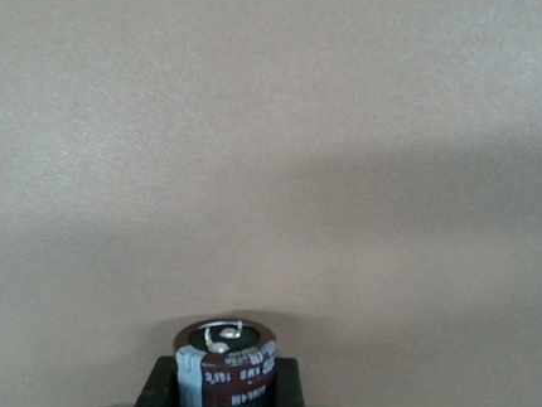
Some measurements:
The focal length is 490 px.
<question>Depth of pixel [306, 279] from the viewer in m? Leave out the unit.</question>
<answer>0.17</answer>
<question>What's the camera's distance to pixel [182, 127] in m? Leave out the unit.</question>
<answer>0.16</answer>
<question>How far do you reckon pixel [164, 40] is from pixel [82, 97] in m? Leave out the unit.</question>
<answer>0.03</answer>
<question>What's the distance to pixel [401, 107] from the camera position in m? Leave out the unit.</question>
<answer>0.16</answer>
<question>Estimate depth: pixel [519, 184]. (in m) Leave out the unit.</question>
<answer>0.16</answer>
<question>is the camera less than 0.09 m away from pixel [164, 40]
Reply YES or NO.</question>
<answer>NO.</answer>
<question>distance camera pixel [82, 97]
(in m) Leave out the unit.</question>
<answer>0.16</answer>
